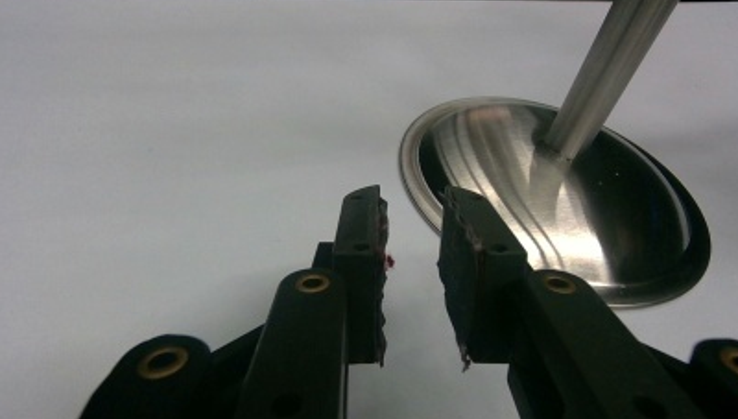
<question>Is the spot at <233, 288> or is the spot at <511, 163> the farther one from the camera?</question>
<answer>The spot at <511, 163>.</answer>
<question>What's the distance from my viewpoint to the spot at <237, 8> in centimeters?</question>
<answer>30.6 cm.</answer>
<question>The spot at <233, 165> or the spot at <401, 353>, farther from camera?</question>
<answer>The spot at <233, 165>.</answer>
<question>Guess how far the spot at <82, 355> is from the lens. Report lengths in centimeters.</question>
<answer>11.6 cm.</answer>
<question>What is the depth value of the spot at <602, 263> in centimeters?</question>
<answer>15.9 cm.</answer>
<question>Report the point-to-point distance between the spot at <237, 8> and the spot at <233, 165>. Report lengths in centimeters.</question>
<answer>18.8 cm.</answer>
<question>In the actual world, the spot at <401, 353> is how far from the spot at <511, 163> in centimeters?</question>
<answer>11.5 cm.</answer>
